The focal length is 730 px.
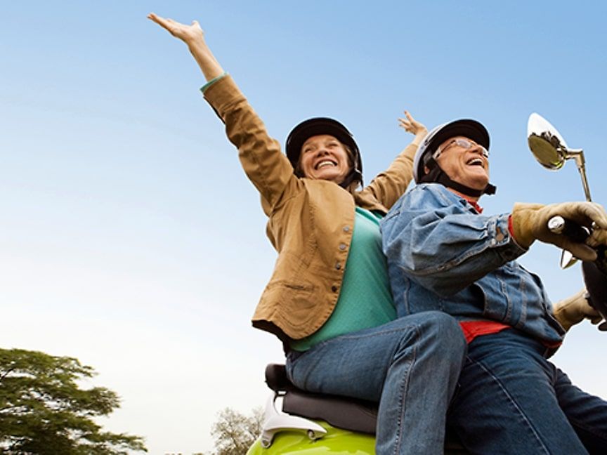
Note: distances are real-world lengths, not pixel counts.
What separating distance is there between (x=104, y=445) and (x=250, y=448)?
1562 inches

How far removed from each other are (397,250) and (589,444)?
1.02 metres

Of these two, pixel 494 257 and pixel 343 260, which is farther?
pixel 343 260

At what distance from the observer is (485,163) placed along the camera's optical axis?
3.03 meters

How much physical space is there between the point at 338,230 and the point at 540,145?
0.85 m

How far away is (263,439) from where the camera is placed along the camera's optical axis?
9.36ft

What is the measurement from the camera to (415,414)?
2233 millimetres

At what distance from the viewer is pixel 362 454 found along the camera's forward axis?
248 cm

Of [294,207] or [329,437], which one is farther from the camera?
[294,207]

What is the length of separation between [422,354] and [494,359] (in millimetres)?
295

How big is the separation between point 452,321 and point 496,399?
0.93ft

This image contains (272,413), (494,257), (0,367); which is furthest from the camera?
(0,367)

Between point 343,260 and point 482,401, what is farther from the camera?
point 343,260

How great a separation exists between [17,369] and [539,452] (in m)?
41.9

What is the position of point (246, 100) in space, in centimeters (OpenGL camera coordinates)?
(-25, 56, -320)

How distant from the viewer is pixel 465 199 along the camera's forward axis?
285 cm

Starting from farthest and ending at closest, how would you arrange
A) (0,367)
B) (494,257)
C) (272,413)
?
1. (0,367)
2. (272,413)
3. (494,257)

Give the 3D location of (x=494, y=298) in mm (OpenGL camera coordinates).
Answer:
(664, -245, -2555)

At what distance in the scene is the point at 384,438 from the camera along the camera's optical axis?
2274 millimetres

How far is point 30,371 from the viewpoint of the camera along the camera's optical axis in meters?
40.5

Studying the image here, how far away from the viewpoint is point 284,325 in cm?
270

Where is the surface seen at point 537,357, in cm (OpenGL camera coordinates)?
(81, -45, -255)

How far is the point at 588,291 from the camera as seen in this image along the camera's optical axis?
8.34 feet
